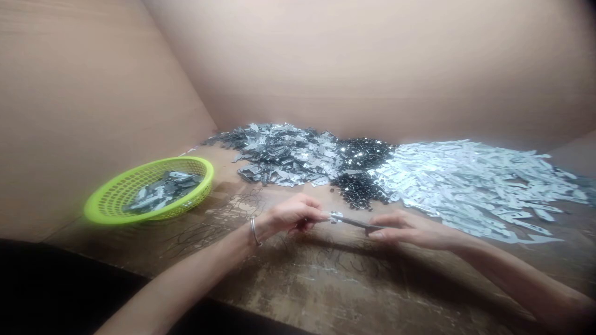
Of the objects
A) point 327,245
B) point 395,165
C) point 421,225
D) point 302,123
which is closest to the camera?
point 421,225

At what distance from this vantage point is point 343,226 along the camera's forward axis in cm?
30.3

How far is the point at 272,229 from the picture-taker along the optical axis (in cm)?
22.0

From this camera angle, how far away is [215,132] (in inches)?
26.54

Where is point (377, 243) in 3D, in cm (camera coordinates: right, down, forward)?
(14.9, 18.8, 27.3)

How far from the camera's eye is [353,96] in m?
0.429

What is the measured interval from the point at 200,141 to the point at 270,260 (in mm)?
620

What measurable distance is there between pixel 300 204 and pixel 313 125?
43.6 cm

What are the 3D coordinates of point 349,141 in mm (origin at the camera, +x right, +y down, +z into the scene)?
(186, -123, 521)

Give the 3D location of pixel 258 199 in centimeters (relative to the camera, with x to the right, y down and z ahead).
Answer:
(-9.8, 10.7, 36.9)

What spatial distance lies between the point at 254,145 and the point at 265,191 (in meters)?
0.225

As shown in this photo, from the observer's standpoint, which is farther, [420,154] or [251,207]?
[420,154]

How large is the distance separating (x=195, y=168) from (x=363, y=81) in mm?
565

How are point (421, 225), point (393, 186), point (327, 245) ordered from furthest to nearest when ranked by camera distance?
point (393, 186) → point (327, 245) → point (421, 225)

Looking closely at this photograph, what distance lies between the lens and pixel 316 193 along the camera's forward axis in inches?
14.93

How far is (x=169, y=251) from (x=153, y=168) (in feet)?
0.889

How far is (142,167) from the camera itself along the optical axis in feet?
1.245

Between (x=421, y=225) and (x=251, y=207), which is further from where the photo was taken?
(x=251, y=207)

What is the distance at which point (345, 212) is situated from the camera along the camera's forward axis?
0.331 meters

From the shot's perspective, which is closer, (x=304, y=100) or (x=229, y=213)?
(x=229, y=213)

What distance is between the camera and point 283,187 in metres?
0.398

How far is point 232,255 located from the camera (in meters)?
0.203

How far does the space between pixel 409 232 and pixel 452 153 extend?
1.505 ft
